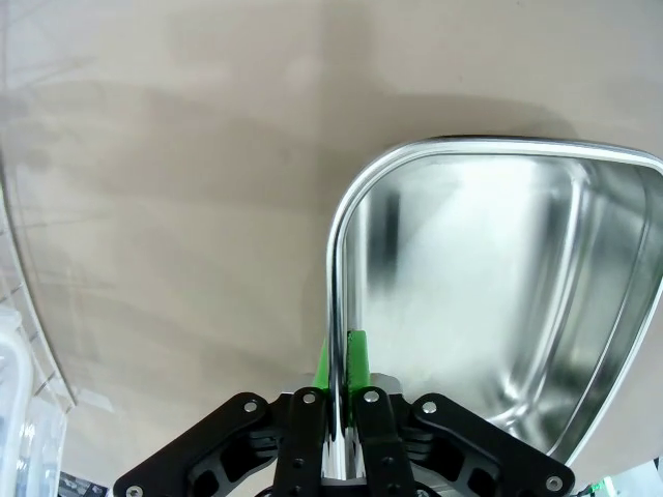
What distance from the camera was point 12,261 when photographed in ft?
0.563

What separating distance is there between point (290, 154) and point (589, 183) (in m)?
0.140

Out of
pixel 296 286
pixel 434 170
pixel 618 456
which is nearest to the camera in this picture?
pixel 434 170

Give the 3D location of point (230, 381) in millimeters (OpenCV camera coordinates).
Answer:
(-58, 76, 202)

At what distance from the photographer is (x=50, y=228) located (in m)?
0.162

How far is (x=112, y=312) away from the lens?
18.4 centimetres

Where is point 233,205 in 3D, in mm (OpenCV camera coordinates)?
(-42, -19, 156)

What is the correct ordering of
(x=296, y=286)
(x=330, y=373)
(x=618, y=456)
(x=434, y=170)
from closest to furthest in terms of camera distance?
(x=330, y=373) < (x=434, y=170) < (x=296, y=286) < (x=618, y=456)

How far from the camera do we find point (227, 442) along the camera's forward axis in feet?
0.287

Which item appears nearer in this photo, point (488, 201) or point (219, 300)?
point (488, 201)

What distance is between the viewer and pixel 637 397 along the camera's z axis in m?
0.220

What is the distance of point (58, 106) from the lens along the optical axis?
13.4 centimetres

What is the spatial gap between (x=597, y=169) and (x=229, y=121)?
0.167 meters

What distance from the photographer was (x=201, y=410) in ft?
0.709

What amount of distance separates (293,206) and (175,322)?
3.63 inches

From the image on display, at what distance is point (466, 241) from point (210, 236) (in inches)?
4.48

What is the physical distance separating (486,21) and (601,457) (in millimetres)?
388

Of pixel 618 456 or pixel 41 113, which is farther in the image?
pixel 618 456

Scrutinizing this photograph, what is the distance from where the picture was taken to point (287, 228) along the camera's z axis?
0.527 ft

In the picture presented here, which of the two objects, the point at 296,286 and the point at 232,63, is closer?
the point at 232,63

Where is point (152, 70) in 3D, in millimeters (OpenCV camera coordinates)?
(-73, -74, 130)

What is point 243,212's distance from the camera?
0.518ft
